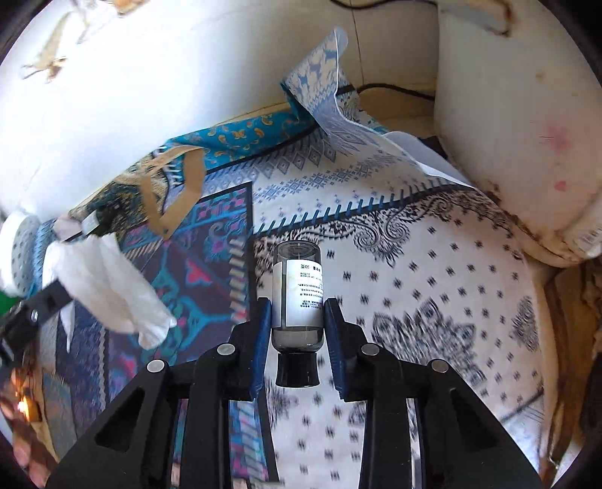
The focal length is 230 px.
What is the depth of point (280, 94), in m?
0.249
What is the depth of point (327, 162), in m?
0.249
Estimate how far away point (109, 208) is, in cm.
29.7
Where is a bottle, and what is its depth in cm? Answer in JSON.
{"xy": [297, 294], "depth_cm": 10.9}
